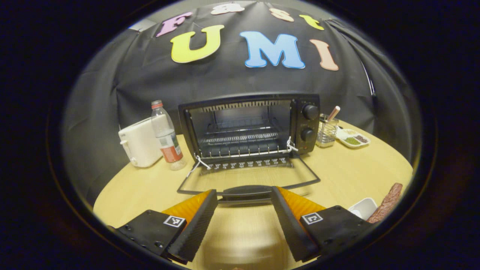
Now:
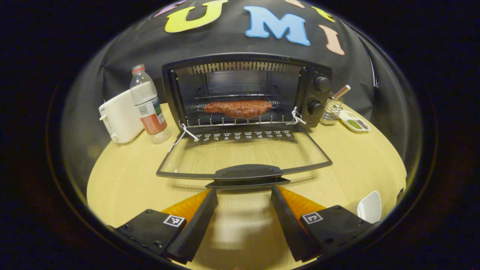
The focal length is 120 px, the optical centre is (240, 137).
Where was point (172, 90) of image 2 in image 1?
[187, 127]
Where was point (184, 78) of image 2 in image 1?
[196, 115]
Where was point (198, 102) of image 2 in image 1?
[209, 137]
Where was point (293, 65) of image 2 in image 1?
[284, 99]
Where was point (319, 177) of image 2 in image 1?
[313, 193]
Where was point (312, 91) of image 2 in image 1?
[303, 120]
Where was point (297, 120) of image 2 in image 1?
[291, 148]
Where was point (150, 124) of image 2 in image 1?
[169, 154]
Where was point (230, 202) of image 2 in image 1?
[237, 215]
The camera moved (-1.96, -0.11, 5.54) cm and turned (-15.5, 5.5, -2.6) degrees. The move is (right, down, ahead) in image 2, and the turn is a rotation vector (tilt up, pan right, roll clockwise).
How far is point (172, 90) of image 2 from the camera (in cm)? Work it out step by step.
Match in image 1: (187, 127)
Lens distortion: too large to triangulate
Depth: about 19.9 cm
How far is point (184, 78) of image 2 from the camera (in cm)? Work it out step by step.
Match in image 1: (196, 115)
Lens distortion: too large to triangulate
Depth: about 22.3 cm
